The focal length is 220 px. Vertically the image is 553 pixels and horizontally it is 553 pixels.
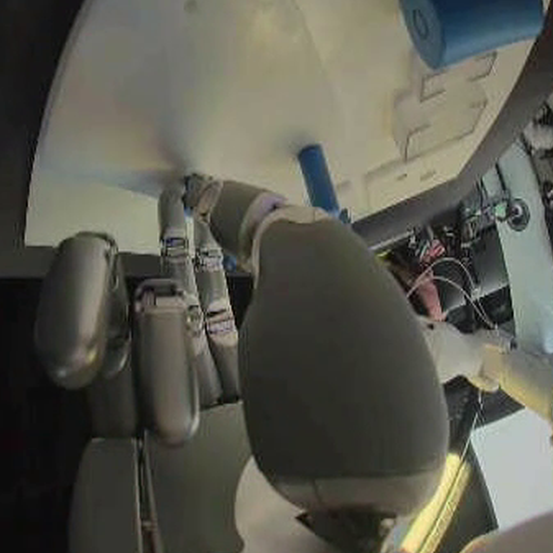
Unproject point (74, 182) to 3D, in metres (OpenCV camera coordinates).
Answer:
(-0.108, -0.041, 0.084)

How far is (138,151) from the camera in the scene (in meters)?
0.089

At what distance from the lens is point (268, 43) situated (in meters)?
0.069

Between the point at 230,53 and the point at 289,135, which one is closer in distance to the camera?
the point at 230,53

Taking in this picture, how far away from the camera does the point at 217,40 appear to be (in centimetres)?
6.0

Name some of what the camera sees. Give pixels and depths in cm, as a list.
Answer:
- small blue pin (315, 178): 12.2 cm

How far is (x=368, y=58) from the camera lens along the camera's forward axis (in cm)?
8.5

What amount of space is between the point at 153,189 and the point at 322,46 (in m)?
0.113

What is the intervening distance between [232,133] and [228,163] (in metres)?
0.023

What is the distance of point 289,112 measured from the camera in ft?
0.352

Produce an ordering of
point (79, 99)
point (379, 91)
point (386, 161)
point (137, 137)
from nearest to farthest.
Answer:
point (79, 99), point (137, 137), point (379, 91), point (386, 161)

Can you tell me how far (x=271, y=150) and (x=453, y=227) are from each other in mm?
756

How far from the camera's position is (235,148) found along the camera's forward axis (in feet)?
0.388

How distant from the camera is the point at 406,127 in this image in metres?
0.121

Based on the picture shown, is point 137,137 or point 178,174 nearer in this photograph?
point 137,137

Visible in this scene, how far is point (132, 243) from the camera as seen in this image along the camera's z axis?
18.1cm

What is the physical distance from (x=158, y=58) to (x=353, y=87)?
98 millimetres

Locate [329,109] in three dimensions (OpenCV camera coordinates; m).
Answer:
(0.032, -0.077, 0.112)
